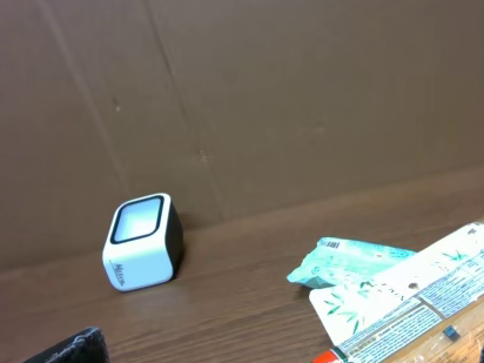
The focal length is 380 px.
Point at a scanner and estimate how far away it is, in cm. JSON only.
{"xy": [142, 240], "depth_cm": 50.3}
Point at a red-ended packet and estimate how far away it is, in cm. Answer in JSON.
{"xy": [451, 341], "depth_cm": 26.2}
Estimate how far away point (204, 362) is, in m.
0.362
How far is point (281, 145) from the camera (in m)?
0.601
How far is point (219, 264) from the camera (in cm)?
52.2
